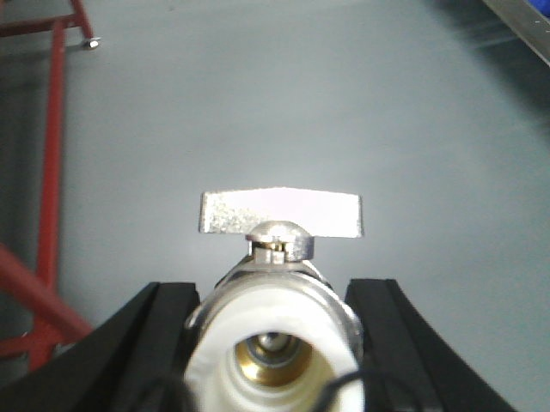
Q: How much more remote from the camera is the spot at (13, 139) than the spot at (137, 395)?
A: I'd say 1.40 m.
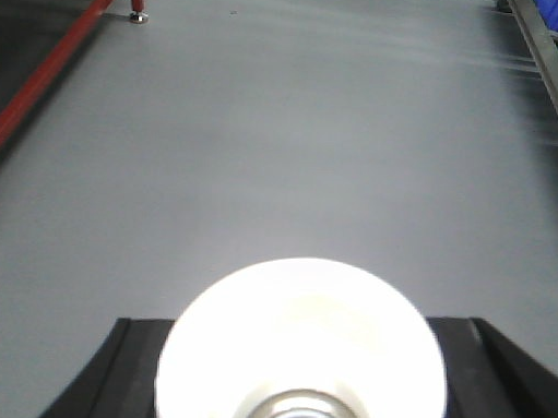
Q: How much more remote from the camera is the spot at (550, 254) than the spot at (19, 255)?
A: I'd say 0.54 m.
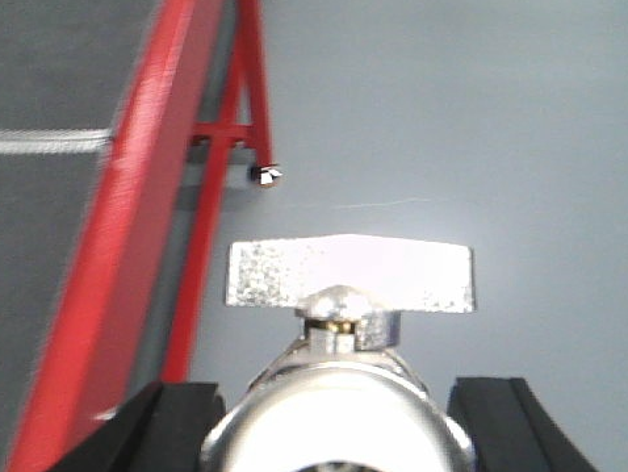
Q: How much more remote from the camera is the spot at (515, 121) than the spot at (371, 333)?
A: I'd say 1.44 m.
